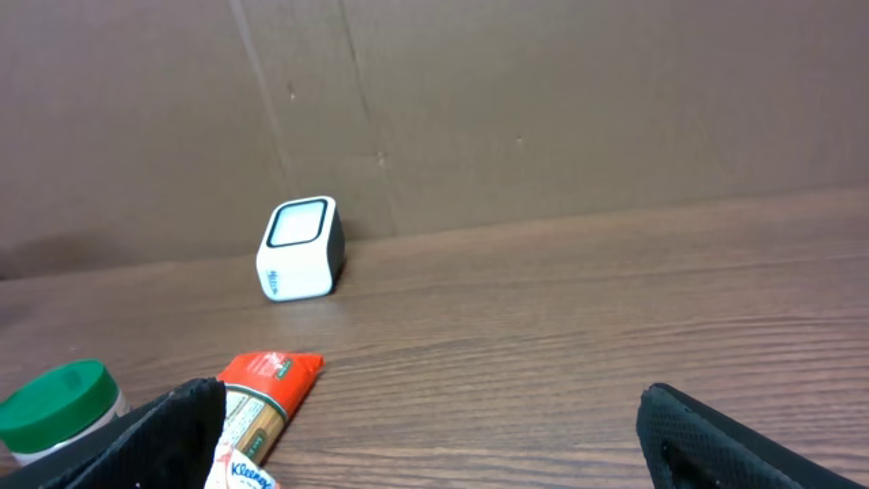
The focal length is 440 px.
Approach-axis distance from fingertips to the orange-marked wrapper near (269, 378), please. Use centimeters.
Around 20.7 centimeters
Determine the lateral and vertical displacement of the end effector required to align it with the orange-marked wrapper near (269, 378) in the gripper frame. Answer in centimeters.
Left 13.3 centimeters; down 17.8 centimeters
